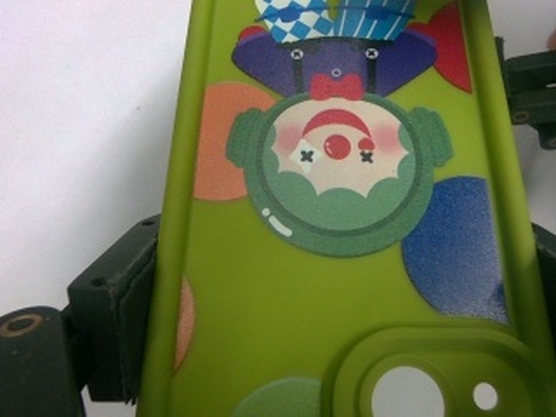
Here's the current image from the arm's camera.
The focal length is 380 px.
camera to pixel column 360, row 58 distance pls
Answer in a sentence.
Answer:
I'd estimate 7.8 centimetres.
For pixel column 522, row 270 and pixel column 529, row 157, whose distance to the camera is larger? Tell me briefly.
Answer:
pixel column 529, row 157
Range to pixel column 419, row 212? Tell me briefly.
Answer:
About 6.9 centimetres.
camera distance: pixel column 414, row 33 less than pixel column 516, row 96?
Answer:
Yes.
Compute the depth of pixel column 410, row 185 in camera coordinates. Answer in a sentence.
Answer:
It's roughly 7.0 centimetres from the lens.
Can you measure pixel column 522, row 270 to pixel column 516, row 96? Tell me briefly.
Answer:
~7.3 centimetres
